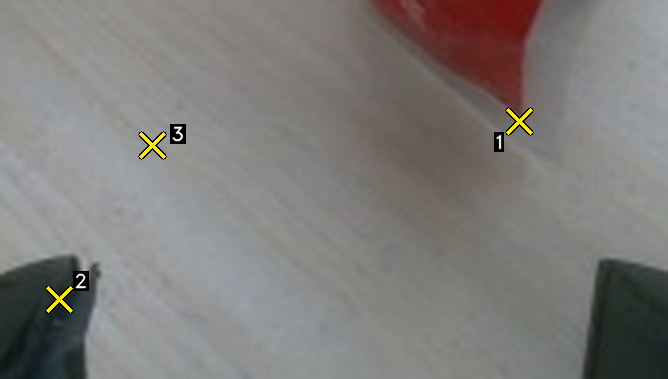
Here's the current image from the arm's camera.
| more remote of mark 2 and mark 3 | mark 3 |
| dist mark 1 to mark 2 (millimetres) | 113 |
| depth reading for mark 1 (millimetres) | 175 |
